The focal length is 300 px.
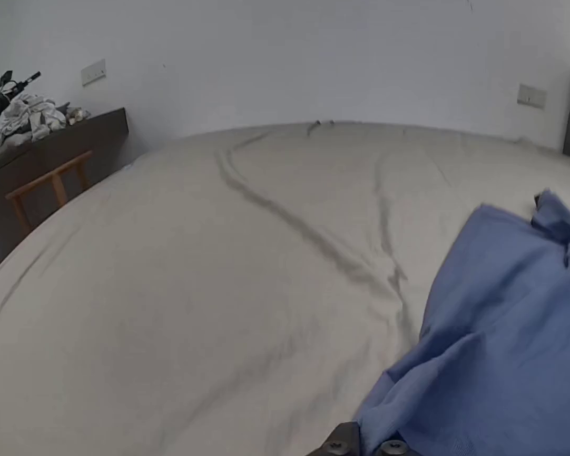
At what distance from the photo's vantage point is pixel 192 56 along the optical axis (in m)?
1.257

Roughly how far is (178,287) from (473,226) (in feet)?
1.270

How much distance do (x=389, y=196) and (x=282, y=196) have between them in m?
0.178

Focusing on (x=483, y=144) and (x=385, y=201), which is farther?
(x=483, y=144)

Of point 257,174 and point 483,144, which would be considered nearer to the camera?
point 257,174

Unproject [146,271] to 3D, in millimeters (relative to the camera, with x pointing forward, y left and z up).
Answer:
(359, 176, -46)

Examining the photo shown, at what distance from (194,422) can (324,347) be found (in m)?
0.114

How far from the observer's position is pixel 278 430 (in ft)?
0.530

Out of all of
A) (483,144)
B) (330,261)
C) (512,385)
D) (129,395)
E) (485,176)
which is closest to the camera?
(512,385)

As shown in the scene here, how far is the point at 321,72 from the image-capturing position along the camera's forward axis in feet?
4.039

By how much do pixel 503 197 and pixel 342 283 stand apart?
0.415 metres

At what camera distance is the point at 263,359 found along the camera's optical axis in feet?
0.710

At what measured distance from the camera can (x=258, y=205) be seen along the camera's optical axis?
49.4 cm

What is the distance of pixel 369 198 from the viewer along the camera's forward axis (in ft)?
1.554

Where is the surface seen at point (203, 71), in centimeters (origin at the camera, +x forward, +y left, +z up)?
(128.8, 41.1, 72.4)

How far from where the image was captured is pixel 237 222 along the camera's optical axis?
44.5cm

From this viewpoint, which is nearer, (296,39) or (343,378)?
(343,378)

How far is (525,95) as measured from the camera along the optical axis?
3.514ft

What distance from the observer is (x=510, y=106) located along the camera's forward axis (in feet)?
3.657

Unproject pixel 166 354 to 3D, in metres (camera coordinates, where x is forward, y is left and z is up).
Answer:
(0.234, 0.107, -0.100)

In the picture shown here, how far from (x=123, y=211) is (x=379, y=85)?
112.2 cm

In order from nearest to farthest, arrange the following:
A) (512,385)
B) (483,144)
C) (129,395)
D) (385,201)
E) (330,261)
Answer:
(512,385) < (129,395) < (330,261) < (385,201) < (483,144)

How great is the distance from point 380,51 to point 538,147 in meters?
0.860
